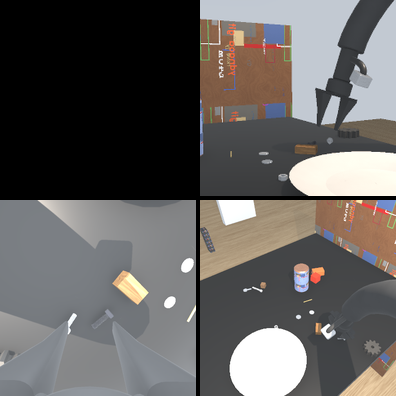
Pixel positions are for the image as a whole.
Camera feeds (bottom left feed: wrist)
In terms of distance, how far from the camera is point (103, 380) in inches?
9.51

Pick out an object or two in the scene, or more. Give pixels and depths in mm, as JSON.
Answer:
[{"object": "coin", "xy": [170, 302], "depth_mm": 213}, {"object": "block", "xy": [130, 287], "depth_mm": 158}, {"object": "bolt", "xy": [71, 320], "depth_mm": 155}]

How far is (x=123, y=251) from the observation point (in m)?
0.154

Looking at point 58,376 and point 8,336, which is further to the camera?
point 58,376

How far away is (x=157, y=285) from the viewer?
0.192m

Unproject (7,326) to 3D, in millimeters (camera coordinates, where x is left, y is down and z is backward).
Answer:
(109, 33, -140)

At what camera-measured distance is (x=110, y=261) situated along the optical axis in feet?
0.502

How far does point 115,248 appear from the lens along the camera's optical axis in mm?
149

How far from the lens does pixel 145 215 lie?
0.146 m

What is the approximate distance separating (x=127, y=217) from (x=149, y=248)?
0.161ft

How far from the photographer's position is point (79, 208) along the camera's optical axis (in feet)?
0.396

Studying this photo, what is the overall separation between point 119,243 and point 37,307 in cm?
12.5

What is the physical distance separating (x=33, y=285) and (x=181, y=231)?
0.200 m

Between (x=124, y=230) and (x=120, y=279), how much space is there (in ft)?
0.186

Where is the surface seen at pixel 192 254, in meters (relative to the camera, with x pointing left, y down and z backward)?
(-0.138, -0.065, -0.191)

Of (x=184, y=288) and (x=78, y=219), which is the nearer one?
(x=78, y=219)

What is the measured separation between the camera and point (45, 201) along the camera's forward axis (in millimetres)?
109

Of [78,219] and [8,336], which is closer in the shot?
[78,219]
